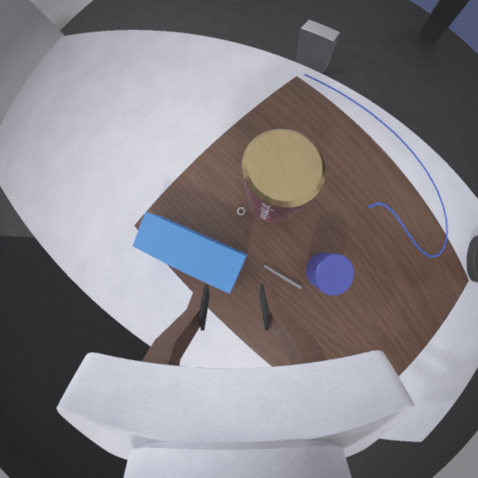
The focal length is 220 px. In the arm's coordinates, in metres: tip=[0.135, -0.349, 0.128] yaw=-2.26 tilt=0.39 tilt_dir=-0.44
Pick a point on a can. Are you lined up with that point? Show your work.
Can: pixel (282, 173)
Spot straight below the gripper: (243, 271)
Gap right in the picture ≈ 0.035 m
Gap up in the picture ≈ 0.086 m
Picture right, in the arm's axes = (cos(yaw), sin(yaw)) = (cos(-2.26), sin(-2.26)) = (-0.636, -0.772)
Picture up, in the arm's axes = (-sin(yaw), cos(yaw)) = (0.772, -0.636)
Move = gap right × picture right + gap up × picture up = 0.035 × (-0.636, -0.772) + 0.086 × (0.772, -0.636) = (0.044, -0.082) m
Goal = tip + move = (0.135, -0.349) + (0.044, -0.082) = (0.179, -0.431) m
Length of the move = √(0.044² + (-0.082)²) = 0.093 m
Lined up (within 0.02 m)? 0.093 ≥ 0.02, so no
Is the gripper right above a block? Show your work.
Block: pixel (189, 251)
Spot straight below the gripper: (243, 271)
Gap right in the picture ≈ -0.056 m
Gap up in the picture ≈ 0.027 m
Picture right, in the arm's axes = (cos(yaw), sin(yaw)) = (cos(-2.26), sin(-2.26)) = (-0.636, -0.772)
Picture up, in the arm's axes = (-sin(yaw), cos(yaw)) = (0.772, -0.636)
Move = gap right × picture right + gap up × picture up = -0.056 × (-0.636, -0.772) + 0.027 × (0.772, -0.636) = (0.056, 0.026) m
Goal = tip + move = (0.135, -0.349) + (0.056, 0.026) = (0.191, -0.323) m
Length of the move = √(0.056² + 0.026²) = 0.062 m
Lined up (within 0.02 m)? 0.062 ≥ 0.02, so no
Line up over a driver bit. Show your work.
Driver bit: pixel (282, 276)
Spot straight below the gripper: (243, 271)
Gap right in the picture ≈ 0.050 m
Gap up in the picture ≈ -0.007 m
Picture right, in the arm's axes = (cos(yaw), sin(yaw)) = (cos(-2.26), sin(-2.26)) = (-0.636, -0.772)
Picture up, in the arm's axes = (-sin(yaw), cos(yaw)) = (0.772, -0.636)
Move = gap right × picture right + gap up × picture up = 0.050 × (-0.636, -0.772) + (-0.007) × (0.772, -0.636) = (-0.037, -0.034) m
Goal = tip + move = (0.135, -0.349) + (-0.037, -0.034) = (0.098, -0.383) m
Length of the move = √((-0.037)² + (-0.034)²) = 0.050 m
Lined up before moving (within 0.02 m)? 0.050 ≥ 0.02, so no
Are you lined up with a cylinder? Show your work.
Cylinder: pixel (330, 272)
Spot straight below the gripper: (243, 271)
Gap right in the picture ≈ 0.096 m
Gap up in the picture ≈ 0.003 m
Picture right, in the arm's axes = (cos(yaw), sin(yaw)) = (cos(-2.26), sin(-2.26)) = (-0.636, -0.772)
Picture up, in the arm's axes = (-sin(yaw), cos(yaw)) = (0.772, -0.636)
Move = gap right × picture right + gap up × picture up = 0.096 × (-0.636, -0.772) + 0.003 × (0.772, -0.636) = (-0.059, -0.076) m
Goal = tip + move = (0.135, -0.349) + (-0.059, -0.076) = (0.076, -0.425) m
Length of the move = √((-0.059)² + (-0.076)²) = 0.096 m
Lined up (within 0.02 m)? 0.096 ≥ 0.02, so no
